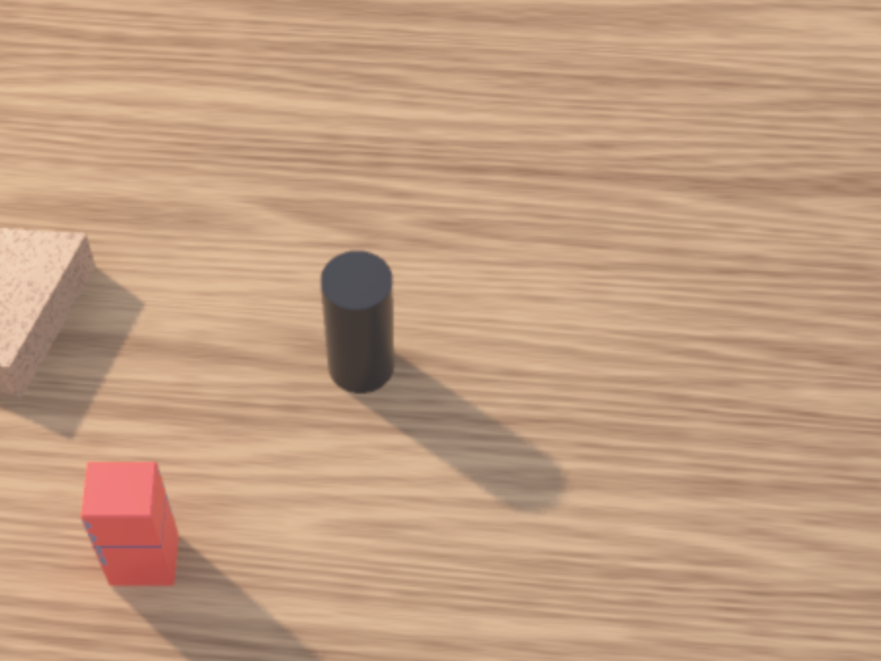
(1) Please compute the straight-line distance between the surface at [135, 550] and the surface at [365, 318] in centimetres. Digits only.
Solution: 12.5
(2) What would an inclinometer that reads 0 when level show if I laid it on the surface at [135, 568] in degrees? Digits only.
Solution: 90
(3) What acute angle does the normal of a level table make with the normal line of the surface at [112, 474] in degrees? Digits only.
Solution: 0
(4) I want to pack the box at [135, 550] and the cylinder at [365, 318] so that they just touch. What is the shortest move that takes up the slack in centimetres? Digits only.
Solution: 9.3
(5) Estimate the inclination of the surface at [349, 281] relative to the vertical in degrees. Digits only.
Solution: 90
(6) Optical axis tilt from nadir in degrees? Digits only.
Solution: 34
